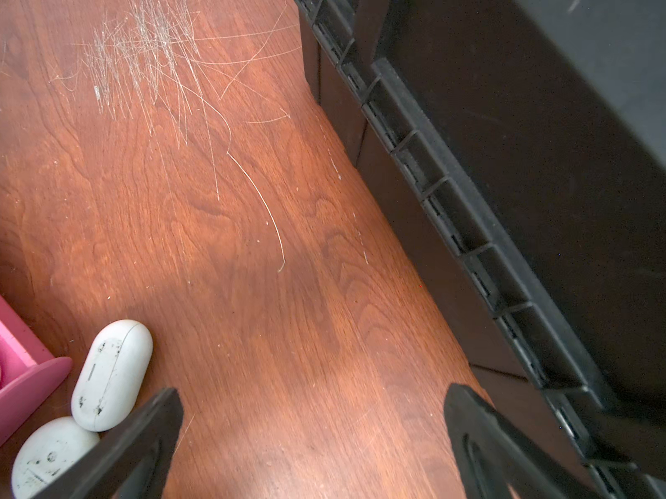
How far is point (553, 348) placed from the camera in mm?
113

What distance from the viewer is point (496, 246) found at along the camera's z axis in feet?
0.390

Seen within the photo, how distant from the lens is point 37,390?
0.176m

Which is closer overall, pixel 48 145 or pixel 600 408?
pixel 600 408

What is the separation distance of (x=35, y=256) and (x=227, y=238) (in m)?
0.159

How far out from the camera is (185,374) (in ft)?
0.670

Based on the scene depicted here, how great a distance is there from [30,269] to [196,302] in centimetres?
14.2

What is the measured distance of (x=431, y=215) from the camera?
5.37 inches

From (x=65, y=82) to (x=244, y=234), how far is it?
0.240 metres

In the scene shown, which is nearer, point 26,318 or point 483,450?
point 483,450

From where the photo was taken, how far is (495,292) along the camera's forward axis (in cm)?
12.7

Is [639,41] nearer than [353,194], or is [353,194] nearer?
[639,41]

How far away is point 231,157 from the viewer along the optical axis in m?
0.251

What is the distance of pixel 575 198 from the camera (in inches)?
3.55

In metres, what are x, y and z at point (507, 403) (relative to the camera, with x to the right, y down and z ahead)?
(0.107, 0.089, 0.180)

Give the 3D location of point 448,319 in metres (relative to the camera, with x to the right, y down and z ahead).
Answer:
(0.085, 0.048, 0.212)

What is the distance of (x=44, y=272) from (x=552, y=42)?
13.11 inches

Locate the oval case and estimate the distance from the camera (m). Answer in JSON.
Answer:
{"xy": [112, 375], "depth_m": 0.179}
